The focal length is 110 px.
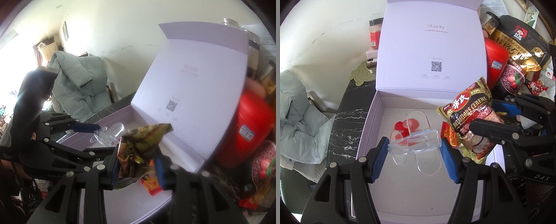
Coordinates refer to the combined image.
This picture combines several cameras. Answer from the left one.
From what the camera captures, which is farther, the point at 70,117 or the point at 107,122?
the point at 107,122

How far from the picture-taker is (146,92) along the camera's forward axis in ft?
0.81

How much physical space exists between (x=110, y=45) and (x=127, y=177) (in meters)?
0.76

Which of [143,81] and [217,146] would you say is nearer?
[217,146]

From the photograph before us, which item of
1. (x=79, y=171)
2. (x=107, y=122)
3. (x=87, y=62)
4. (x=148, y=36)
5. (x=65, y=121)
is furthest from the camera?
(x=87, y=62)

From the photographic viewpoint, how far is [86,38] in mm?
730

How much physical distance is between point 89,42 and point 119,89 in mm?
590

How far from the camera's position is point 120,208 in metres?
0.14

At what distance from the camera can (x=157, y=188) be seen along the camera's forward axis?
0.487 ft

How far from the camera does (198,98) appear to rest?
6.33 inches

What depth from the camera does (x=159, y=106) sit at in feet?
0.71

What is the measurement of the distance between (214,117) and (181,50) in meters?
0.17

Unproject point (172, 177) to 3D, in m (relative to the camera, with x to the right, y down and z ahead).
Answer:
(0.028, 0.044, 0.070)

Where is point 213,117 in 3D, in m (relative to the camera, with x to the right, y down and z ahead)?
(0.122, -0.002, 0.139)

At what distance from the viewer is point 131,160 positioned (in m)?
0.10

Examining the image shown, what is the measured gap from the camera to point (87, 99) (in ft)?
2.42

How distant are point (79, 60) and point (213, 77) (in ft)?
2.89
